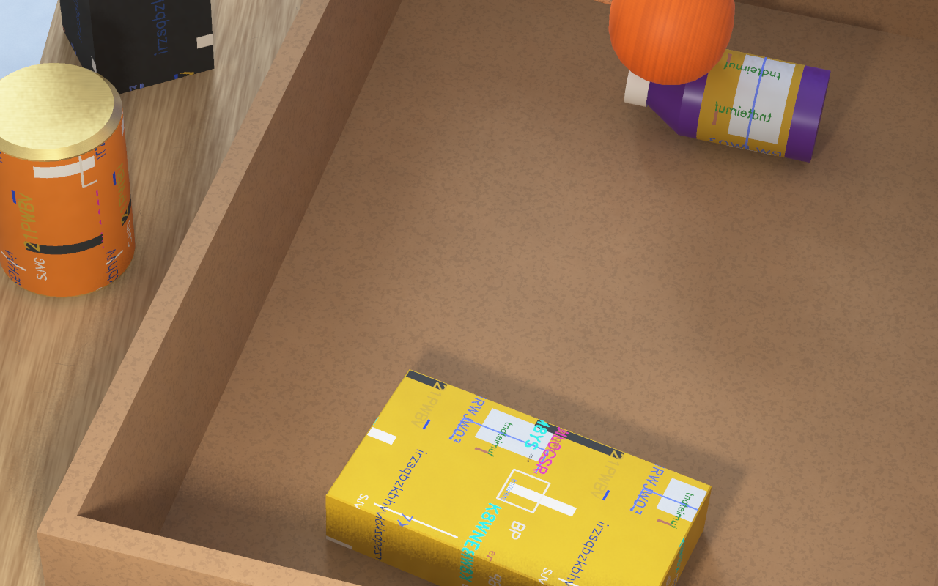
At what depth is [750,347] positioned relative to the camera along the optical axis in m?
1.219

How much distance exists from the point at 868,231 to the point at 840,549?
0.746 feet

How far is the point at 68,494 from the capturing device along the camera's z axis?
0.986m

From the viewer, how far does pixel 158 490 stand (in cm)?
109.9

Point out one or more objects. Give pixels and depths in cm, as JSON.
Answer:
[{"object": "box", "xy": [508, 499], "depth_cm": 109.6}]

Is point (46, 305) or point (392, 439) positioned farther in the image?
point (46, 305)

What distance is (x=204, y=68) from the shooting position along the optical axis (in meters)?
1.353

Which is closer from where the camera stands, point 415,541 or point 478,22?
point 415,541

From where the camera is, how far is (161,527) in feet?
3.673

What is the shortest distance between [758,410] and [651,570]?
0.152 metres

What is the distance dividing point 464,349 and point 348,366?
0.063 meters

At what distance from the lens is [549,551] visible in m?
1.075

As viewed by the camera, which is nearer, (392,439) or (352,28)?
(392,439)

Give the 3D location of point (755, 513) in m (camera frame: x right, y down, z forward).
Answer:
(0.144, 0.111, 1.142)

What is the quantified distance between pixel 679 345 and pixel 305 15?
0.267m

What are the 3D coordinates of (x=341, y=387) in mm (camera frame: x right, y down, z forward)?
(-67, 49, 1187)

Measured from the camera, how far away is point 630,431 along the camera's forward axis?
1175 mm

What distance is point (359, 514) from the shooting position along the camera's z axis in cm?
109.2
